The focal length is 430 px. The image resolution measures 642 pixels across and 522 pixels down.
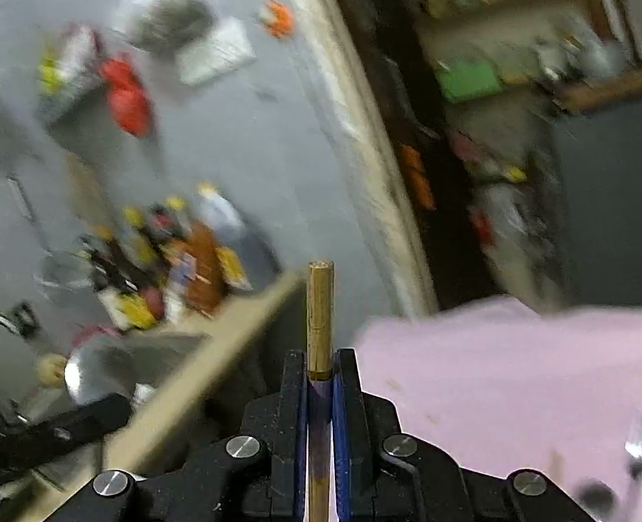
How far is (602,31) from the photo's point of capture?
1296 mm

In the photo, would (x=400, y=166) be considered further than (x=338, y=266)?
No

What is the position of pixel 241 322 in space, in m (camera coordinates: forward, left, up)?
(0.812, 0.153, -0.120)

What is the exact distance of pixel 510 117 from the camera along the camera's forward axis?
1.77 metres

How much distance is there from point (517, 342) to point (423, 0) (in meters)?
1.74

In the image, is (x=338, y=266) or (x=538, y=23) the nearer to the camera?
(x=338, y=266)

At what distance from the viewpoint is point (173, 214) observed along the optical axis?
0.99 metres

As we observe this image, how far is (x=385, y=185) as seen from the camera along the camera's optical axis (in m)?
0.78

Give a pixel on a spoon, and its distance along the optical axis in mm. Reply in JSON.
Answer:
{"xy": [595, 496], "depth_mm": 261}

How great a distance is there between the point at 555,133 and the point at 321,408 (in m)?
1.03

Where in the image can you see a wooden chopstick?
(319, 300)

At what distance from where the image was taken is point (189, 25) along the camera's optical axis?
0.71m

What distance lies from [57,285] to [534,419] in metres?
1.06

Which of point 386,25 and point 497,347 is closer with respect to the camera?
point 497,347

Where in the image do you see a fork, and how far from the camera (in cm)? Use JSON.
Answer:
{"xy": [640, 449], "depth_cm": 27.4}

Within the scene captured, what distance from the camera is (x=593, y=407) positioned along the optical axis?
1.125 feet

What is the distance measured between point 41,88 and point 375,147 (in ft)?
3.03

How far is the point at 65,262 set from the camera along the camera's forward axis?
38.14 inches

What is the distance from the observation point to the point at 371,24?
4.499 ft

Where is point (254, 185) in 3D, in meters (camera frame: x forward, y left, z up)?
(0.884, 0.141, 0.158)
